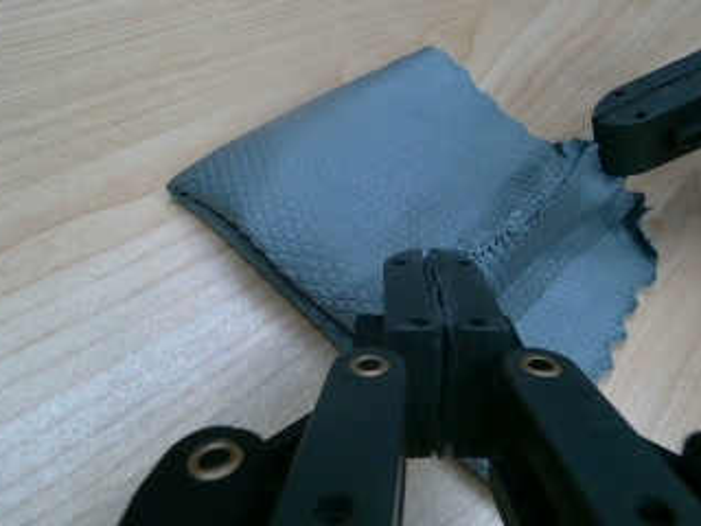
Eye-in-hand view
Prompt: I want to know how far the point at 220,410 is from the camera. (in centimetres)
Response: 11.1

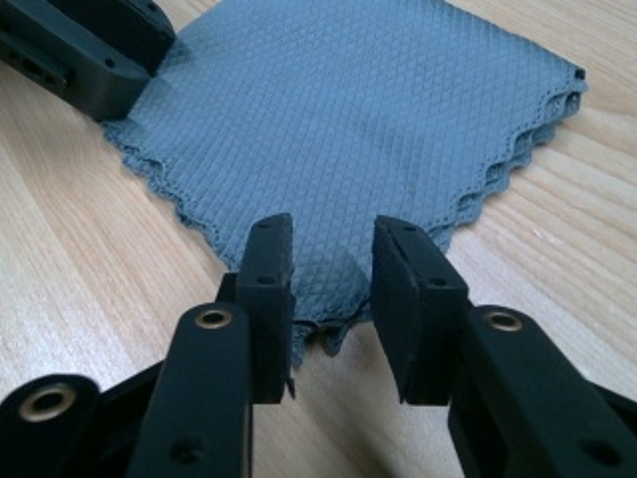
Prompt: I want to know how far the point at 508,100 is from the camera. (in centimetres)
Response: 14.2

